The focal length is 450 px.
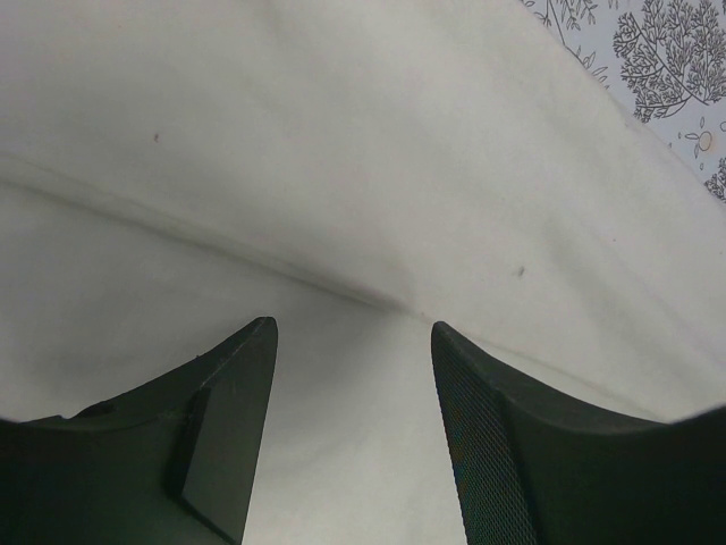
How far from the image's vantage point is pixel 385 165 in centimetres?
15.9

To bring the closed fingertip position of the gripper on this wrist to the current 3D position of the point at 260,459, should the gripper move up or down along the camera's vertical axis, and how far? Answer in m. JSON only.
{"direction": "down", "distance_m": 0.051}

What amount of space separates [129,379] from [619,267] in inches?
8.43

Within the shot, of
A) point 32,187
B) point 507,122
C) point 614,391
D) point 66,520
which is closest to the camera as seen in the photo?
point 66,520

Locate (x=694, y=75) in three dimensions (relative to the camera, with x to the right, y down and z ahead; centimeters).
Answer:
(15.4, -9.1, 19.9)

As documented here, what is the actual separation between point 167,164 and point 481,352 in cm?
10.6

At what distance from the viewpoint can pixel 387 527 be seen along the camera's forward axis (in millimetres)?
197

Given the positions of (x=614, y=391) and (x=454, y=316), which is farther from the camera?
(x=614, y=391)

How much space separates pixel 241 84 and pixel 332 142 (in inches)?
1.34

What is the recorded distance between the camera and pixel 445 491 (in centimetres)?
20.5

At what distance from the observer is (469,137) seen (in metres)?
0.167

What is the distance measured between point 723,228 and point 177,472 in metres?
0.278

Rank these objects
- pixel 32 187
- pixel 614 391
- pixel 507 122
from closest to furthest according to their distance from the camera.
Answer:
pixel 32 187
pixel 507 122
pixel 614 391

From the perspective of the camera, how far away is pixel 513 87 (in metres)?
0.169

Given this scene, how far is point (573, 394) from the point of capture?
0.212m

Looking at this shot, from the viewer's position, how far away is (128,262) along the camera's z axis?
0.137 m

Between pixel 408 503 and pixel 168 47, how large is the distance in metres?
0.199

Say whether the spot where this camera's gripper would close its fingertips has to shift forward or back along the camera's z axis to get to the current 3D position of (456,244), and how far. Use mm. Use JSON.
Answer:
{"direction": "forward", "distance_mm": 27}

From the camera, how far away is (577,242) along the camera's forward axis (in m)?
0.197

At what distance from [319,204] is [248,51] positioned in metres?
0.052

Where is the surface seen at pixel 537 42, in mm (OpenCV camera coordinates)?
(70, -89, 168)

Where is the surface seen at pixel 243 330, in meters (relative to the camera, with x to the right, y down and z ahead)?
(-0.033, 0.016, 0.131)

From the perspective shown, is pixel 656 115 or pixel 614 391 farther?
pixel 614 391

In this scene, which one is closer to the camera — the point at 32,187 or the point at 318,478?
the point at 32,187

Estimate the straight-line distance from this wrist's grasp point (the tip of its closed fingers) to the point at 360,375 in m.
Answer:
0.033

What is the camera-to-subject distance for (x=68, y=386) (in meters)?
0.139

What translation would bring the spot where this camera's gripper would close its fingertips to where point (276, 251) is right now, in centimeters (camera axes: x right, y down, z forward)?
(-2.5, -2.7, 0.3)
